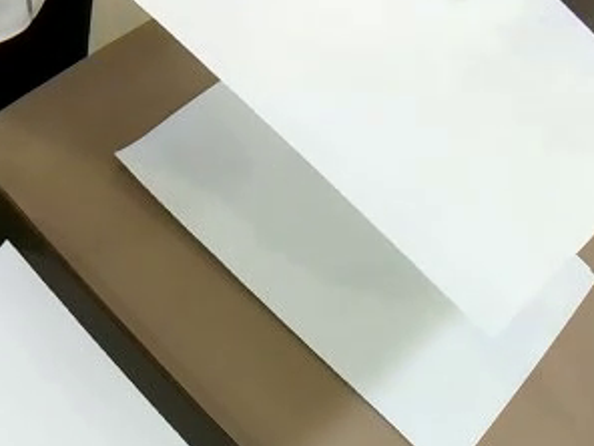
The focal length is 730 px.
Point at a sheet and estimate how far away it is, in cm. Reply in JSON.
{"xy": [440, 376], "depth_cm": 46.4}
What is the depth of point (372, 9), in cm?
32.6
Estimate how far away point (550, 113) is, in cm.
33.9
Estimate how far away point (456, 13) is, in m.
0.34
